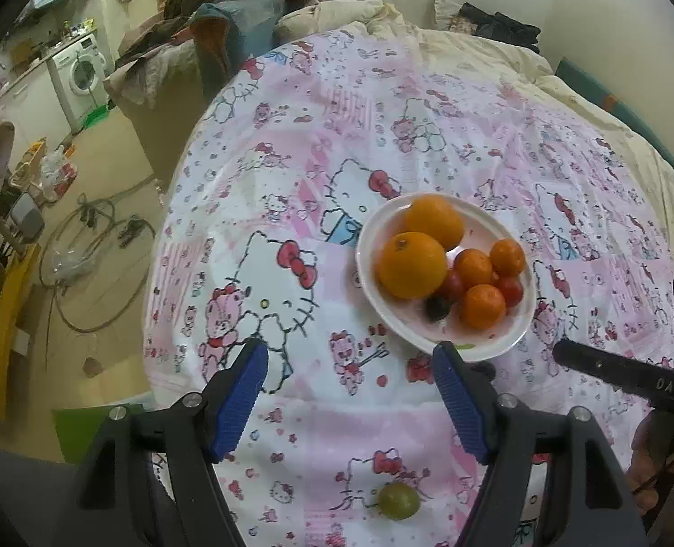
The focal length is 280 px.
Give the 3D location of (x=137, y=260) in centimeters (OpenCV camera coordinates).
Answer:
(-69.6, -4.4, 79.5)

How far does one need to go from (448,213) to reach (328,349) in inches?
6.83

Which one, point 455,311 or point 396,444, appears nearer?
point 396,444

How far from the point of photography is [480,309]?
228 millimetres

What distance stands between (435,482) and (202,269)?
28.0cm

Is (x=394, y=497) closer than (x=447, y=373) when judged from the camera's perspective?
No

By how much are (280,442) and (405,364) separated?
0.12 metres

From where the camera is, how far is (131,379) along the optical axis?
47.4 centimetres

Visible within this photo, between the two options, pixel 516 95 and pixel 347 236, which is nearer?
pixel 347 236

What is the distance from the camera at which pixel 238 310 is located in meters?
0.22

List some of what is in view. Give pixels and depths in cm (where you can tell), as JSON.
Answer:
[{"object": "white plate", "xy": [484, 342], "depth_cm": 22.8}, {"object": "cloth", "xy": [302, 163], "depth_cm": 30.9}, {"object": "washing machine", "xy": [82, 76]}, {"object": "dark grape", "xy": [437, 309], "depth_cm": 24.3}, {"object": "green grape", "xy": [398, 500], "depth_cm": 14.6}]

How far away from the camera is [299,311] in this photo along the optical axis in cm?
22.1

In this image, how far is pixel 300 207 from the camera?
280mm

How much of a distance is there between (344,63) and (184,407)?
2.008 ft

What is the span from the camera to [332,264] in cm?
25.9

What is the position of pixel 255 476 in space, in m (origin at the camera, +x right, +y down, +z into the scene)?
(-0.060, 0.145, 0.155)

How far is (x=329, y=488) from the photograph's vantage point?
0.16 m

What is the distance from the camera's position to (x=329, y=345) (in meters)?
0.22
